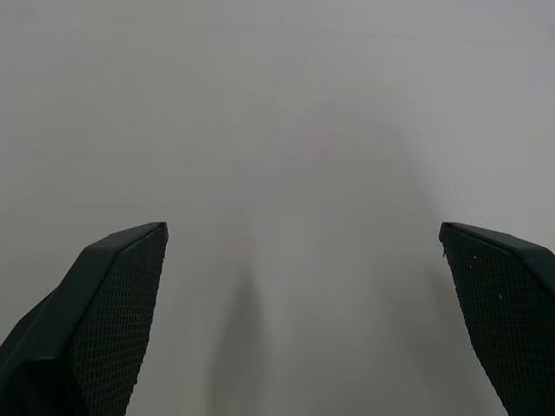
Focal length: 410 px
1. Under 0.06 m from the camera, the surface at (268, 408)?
nope
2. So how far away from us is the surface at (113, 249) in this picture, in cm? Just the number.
7
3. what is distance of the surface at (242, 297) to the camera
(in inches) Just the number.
6
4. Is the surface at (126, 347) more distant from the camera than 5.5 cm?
yep
